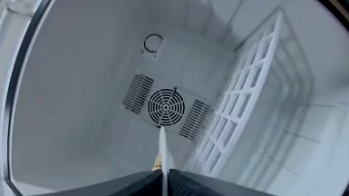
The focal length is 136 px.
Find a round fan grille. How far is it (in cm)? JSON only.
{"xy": [165, 106], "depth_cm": 30.3}
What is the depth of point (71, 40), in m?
0.145
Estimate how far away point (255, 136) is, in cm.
29.4
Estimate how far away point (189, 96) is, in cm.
30.3
